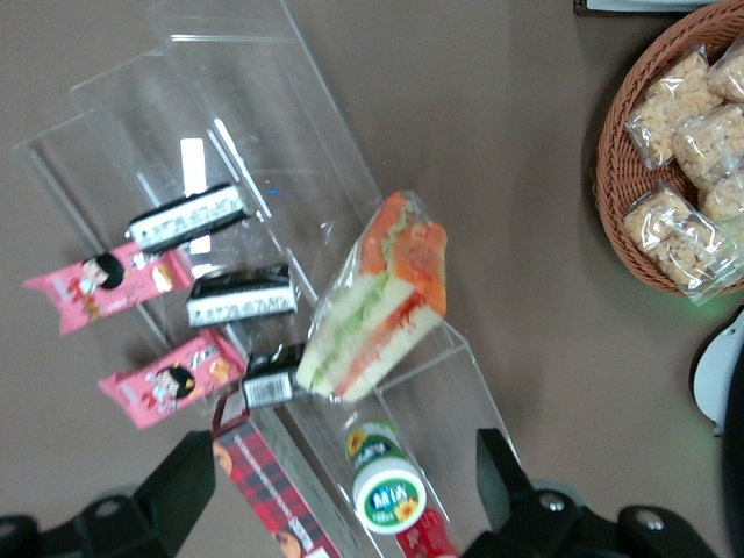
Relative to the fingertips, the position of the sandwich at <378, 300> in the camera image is higher.
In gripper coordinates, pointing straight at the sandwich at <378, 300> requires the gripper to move up.
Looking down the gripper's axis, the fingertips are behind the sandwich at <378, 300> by 7.1 centimetres.
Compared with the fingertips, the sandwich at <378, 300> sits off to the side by 1.0 centimetres to the right.
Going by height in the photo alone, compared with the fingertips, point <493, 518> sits lower.
